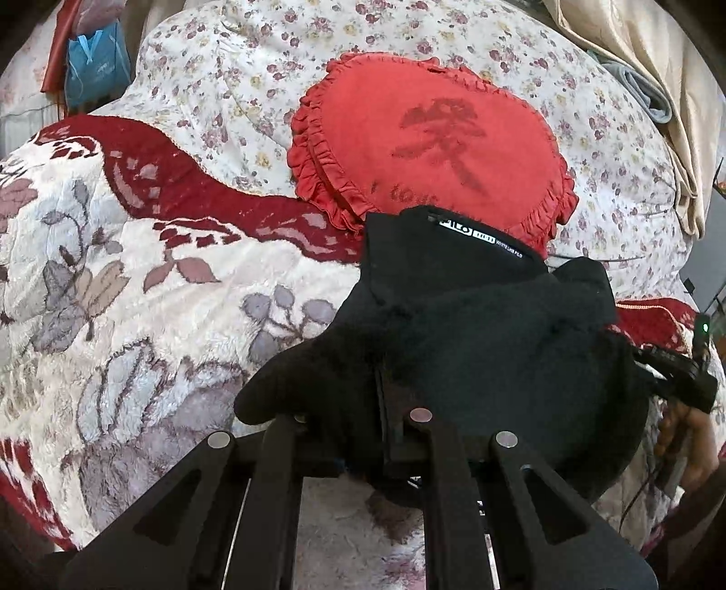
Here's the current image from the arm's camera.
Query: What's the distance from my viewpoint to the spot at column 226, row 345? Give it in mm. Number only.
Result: 160
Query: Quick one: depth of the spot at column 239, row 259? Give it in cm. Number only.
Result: 23.4
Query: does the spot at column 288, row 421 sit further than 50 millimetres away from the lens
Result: Yes.
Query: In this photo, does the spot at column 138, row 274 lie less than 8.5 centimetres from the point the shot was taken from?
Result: No.
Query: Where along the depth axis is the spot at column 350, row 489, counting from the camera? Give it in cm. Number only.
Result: 12.6
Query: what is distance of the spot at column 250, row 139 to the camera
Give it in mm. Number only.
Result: 368
